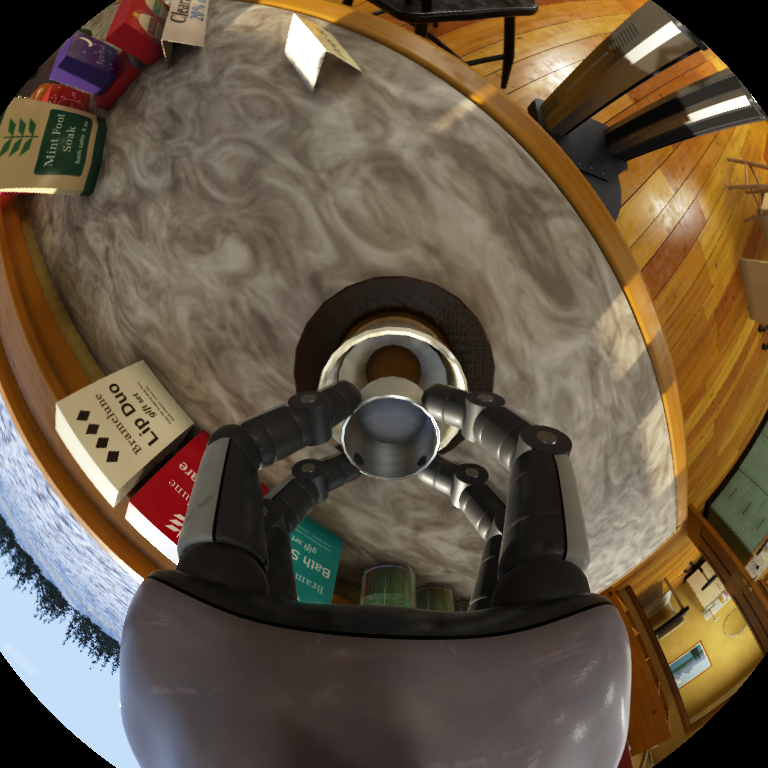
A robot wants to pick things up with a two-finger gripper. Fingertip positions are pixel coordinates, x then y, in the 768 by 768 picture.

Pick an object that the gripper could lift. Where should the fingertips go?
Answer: [[279, 63], [350, 33]]

